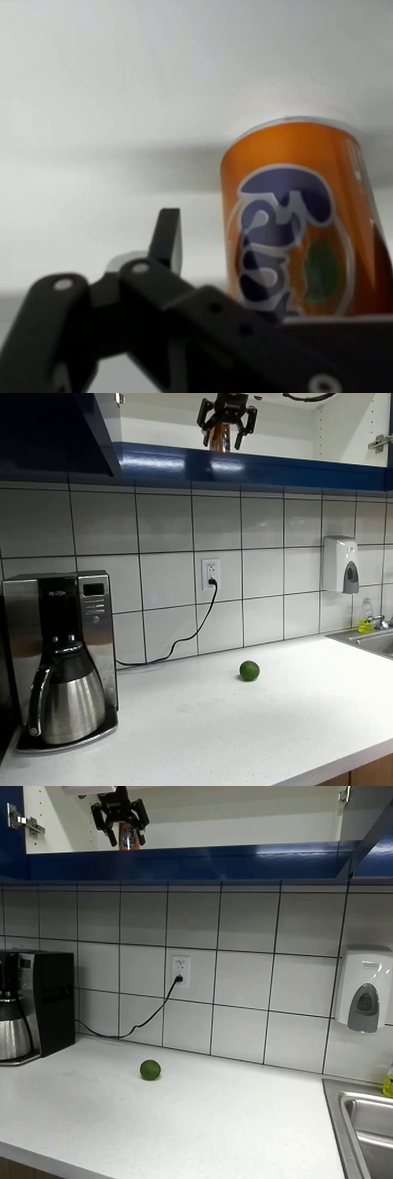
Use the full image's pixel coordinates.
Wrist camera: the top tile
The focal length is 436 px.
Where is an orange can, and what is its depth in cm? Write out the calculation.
Location: (289, 160)
Endpoints: (224, 225), (377, 213)
Size in the image = sqrt((377 - 224)^2 + (225 - 213)^2) = 153 px
Physical size: about 5.2 cm
Distance = focal length * physical size / size in the image = 436 * 5.2 / 153 = 14.8 cm
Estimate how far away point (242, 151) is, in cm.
16.0
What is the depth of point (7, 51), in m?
0.132
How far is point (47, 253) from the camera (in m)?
0.244
